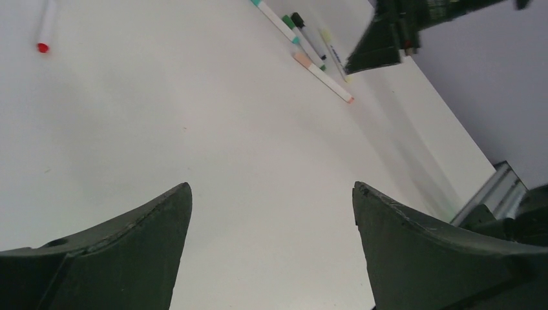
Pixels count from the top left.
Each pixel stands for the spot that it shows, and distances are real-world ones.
### What's the length of the vector from the point at (297,155) to the point at (463,36)?
They're about 53.6 cm apart.

### Camera-wise, the point at (297,155) or the point at (448,228), which is closer?
The point at (448,228) is nearer the lens.

### The point at (463,36): less than 25 cm from camera?
Nope

### Taking the point at (440,261) as the reference, how far behind it is the point at (421,148) in depth?
The point at (421,148) sits 43.3 cm further back.

### How far away from the viewer does the point at (521,66) sit?
Looks like 56.2 cm.

